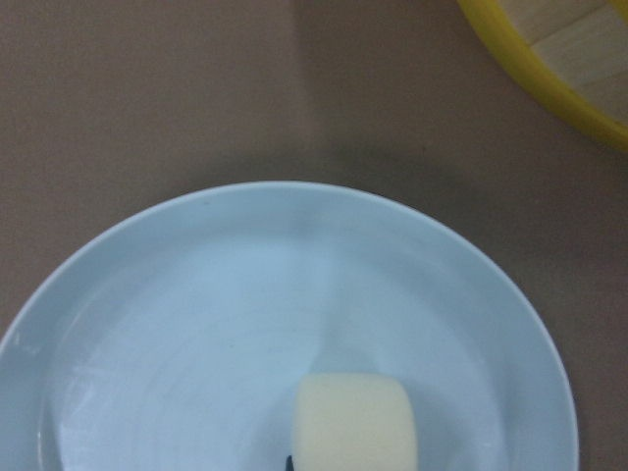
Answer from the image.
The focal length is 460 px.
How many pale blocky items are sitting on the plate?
Just one
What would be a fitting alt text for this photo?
Pale food-like piece on a light plate
Please report the distance between the lens and the plate at [196, 294]. Tell me briefly.
Approximately 14.7 cm.
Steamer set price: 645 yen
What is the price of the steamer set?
The steamer set costs 645 yen.
Quick one: depth of pixel [160, 269]? Answer in a sentence.
It's about 14.3 cm away.
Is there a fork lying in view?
No, there is no fork in view.
